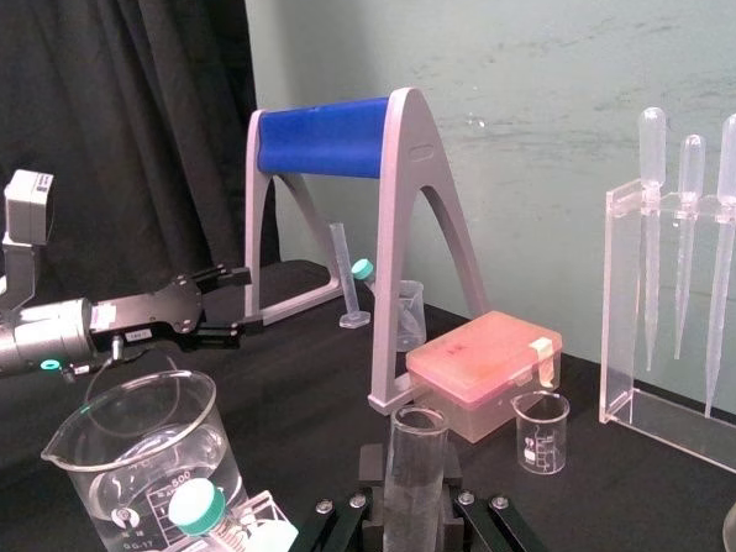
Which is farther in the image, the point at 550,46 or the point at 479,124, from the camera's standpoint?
the point at 479,124

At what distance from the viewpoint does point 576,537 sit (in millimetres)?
296

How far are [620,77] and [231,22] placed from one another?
2.903 feet

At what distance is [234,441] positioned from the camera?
445 mm

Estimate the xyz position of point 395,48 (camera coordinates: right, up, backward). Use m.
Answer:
(0.053, 0.430, -0.925)

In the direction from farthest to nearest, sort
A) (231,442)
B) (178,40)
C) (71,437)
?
(178,40) > (231,442) > (71,437)

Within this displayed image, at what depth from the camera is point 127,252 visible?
1178mm

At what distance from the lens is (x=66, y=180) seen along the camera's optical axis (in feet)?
3.71

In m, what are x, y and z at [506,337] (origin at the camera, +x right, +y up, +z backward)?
(0.125, -0.056, -0.433)

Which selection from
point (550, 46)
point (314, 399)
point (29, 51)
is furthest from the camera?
point (29, 51)

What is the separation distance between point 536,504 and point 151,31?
95.2cm

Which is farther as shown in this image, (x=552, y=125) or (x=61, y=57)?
(x=61, y=57)

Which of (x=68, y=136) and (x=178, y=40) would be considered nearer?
(x=178, y=40)

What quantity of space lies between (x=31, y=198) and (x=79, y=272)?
0.97 m

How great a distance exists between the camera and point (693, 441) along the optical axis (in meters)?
0.35

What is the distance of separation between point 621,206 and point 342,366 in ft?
1.07

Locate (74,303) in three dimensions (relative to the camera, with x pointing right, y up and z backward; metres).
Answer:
(-0.259, -0.024, -0.431)

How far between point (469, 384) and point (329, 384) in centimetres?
17.9

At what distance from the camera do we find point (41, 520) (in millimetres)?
389

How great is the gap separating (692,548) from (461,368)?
0.19m

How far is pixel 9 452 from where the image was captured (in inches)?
19.20

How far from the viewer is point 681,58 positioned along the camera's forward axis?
553 mm

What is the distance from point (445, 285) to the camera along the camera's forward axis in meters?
1.01
